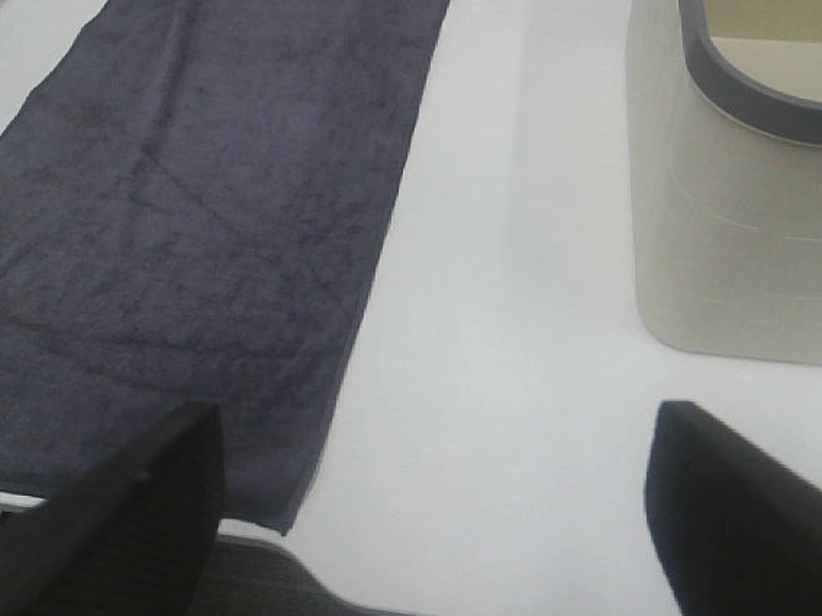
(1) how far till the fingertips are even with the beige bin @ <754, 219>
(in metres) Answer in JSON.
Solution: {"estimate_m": 0.217}
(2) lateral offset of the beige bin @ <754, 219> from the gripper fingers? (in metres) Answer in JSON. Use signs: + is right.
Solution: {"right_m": 0.152}
